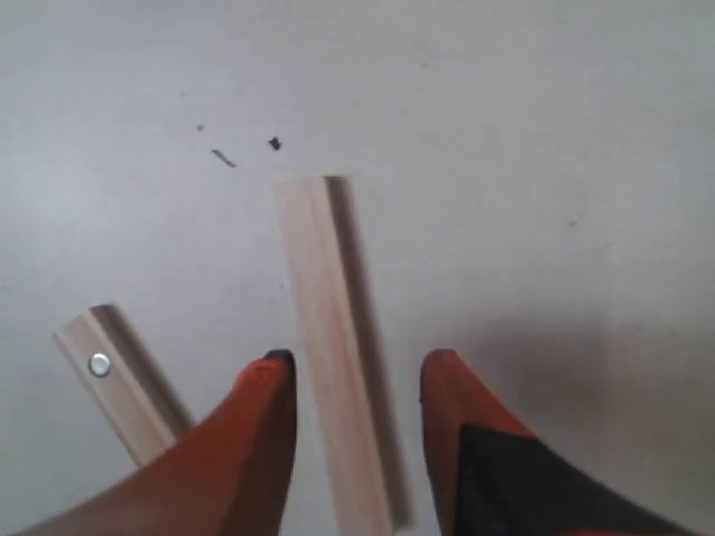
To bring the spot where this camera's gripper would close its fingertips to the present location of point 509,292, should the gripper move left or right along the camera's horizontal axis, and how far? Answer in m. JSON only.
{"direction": "right", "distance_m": 0.042}

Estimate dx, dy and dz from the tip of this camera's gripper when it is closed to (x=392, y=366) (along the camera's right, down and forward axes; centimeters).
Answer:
(0.9, 0.5, 4.6)

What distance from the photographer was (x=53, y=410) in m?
0.187

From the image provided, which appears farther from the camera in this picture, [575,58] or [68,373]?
[68,373]

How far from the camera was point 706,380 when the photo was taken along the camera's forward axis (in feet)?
0.494

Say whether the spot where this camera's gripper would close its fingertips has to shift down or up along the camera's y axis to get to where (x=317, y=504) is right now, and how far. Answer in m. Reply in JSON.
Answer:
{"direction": "down", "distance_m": 0.050}

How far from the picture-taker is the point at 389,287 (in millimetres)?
164

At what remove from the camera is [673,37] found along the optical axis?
0.145 metres

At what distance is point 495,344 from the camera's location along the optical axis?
15.9 cm

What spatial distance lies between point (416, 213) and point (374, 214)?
12 millimetres

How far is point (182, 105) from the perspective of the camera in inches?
6.75

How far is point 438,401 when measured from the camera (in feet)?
0.336

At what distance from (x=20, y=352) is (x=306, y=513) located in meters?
0.110

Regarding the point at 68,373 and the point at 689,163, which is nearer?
the point at 689,163

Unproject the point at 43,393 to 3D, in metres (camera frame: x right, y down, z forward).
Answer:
(-0.106, 0.051, 0.188)

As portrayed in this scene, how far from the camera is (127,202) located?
177 mm

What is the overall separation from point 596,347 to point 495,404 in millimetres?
76

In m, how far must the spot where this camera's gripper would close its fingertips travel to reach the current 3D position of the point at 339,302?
0.048

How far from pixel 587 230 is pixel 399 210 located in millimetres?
52

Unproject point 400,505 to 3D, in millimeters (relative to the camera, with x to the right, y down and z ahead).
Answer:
(14, 80, 168)

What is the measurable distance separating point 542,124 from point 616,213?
3.2cm

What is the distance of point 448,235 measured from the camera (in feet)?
0.523

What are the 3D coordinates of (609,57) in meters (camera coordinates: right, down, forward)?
(0.068, -0.050, 0.149)

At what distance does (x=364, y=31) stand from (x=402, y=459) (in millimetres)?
127

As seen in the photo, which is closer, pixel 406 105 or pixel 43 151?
pixel 406 105
